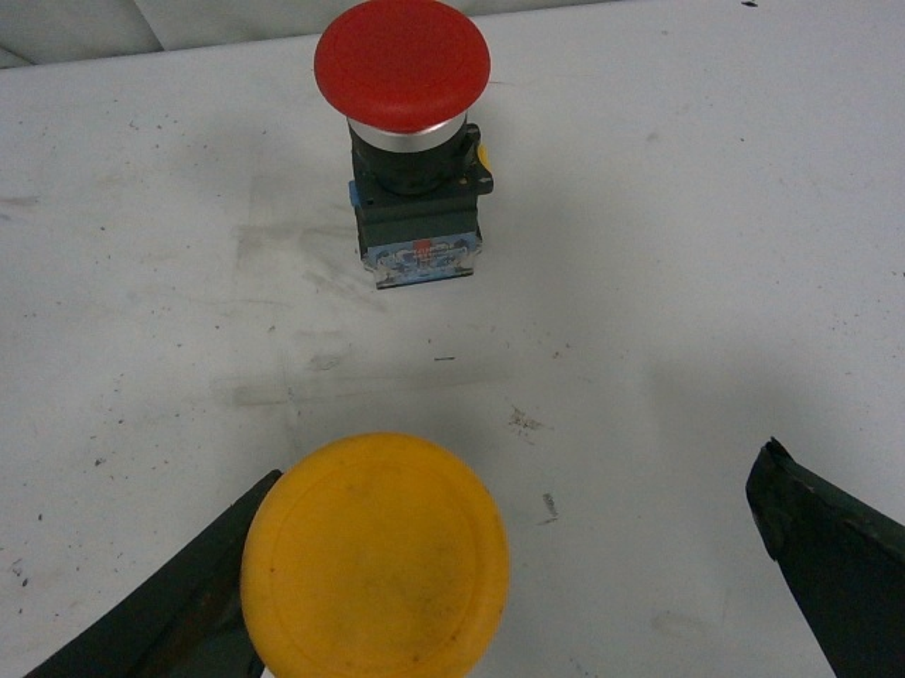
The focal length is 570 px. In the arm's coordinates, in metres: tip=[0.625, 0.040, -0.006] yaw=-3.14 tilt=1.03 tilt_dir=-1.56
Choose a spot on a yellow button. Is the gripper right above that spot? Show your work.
Yellow button: at (375, 555)
Spot straight below the gripper: (483, 535)
Gap right in the picture ≈ -0.018 m
Gap up in the picture ≈ -0.018 m
Picture right, in the arm's axes = (cos(yaw), sin(yaw)) = (cos(-3.14), sin(-3.14)) = (-1.000, -0.002)
Picture up, in the arm's axes = (-sin(yaw), cos(yaw)) = (0.002, -1.000)
Move = gap right * picture right + gap up * picture up = -0.018 * (-1.000, -0.002) + (-0.018) * (0.002, -1.000) = (0.018, 0.018) m
Target = tip + move = (0.625, 0.040) + (0.018, 0.018) = (0.643, 0.058) m
Distance to move = sqrt(0.018^2 + 0.018^2) = 0.025 m
Lined up (within 0.02 m)? 0.025 >= 0.02, so no
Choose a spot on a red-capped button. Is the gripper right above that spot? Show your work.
Red-capped button: at (403, 64)
Spot straight below the gripper: (483, 535)
Gap right in the picture ≈ -0.020 m
Gap up in the picture ≈ 0.083 m
Picture right, in the arm's axes = (cos(yaw), sin(yaw)) = (cos(-3.14), sin(-3.14)) = (-1.000, -0.002)
Picture up, in the arm's axes = (-sin(yaw), cos(yaw)) = (0.002, -1.000)
Move = gap right * picture right + gap up * picture up = -0.020 * (-1.000, -0.002) + 0.083 * (0.002, -1.000) = (0.020, -0.083) m
Target = tip + move = (0.625, 0.040) + (0.020, -0.083) = (0.645, -0.043) m
Distance to move = sqrt(0.020^2 + (-0.083)^2) = 0.085 m
Lined up (within 0.02 m)? 0.085 >= 0.02, so no
